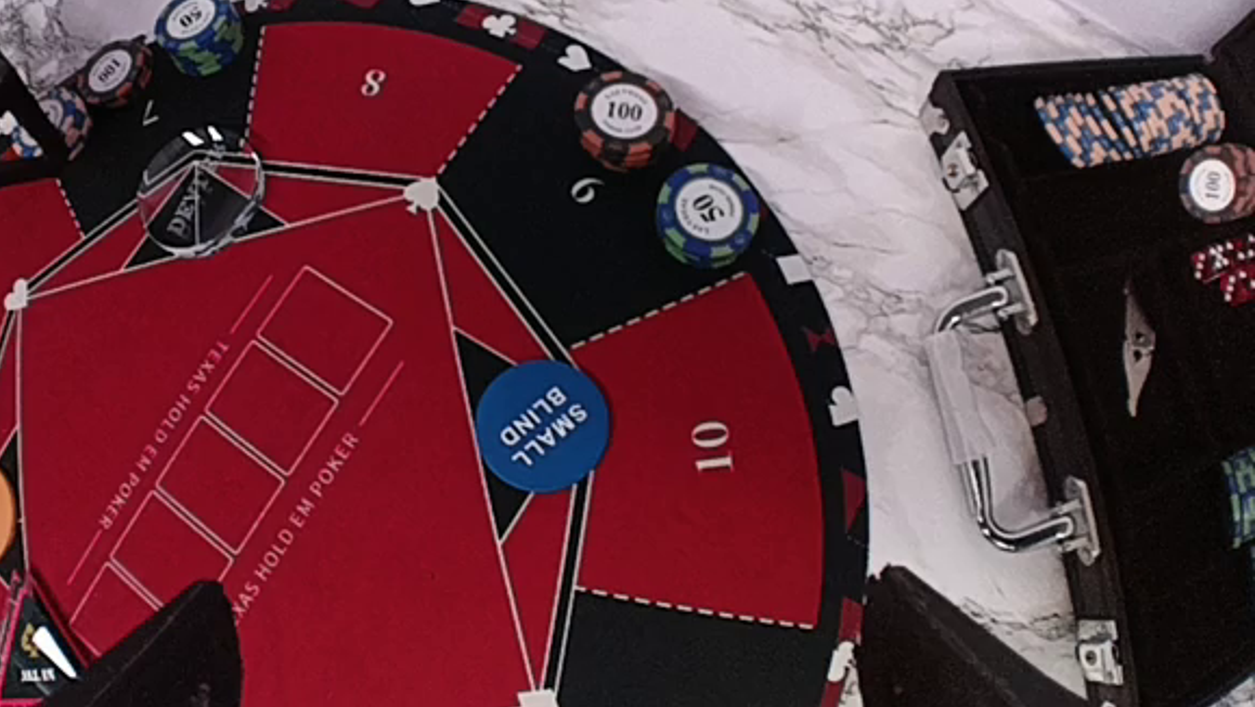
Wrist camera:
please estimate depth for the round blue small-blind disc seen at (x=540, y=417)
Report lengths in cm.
26.5 cm
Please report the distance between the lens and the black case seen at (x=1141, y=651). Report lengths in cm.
18.8 cm
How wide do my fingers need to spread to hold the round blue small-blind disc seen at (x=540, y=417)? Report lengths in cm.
4.8 cm
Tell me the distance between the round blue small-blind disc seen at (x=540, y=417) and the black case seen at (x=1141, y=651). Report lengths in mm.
253 mm
